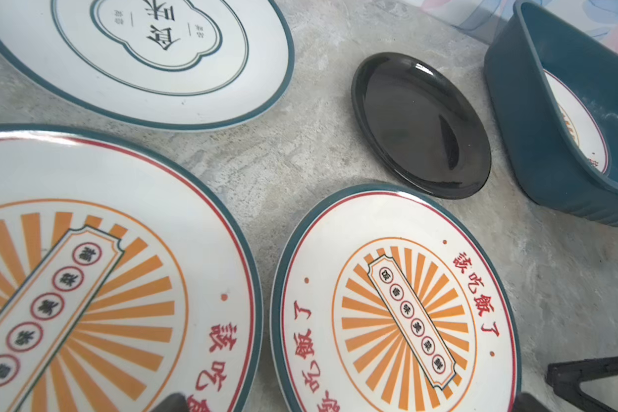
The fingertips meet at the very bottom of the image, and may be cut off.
- horizontal and vertical TCP correction for the black plate at (418, 122): 61 mm to the right, then 21 mm up
- the patterned plate at (395, 344) left or right of hand: Right
- end effector advance needed to reach the patterned plate at (395, 344): 93 mm
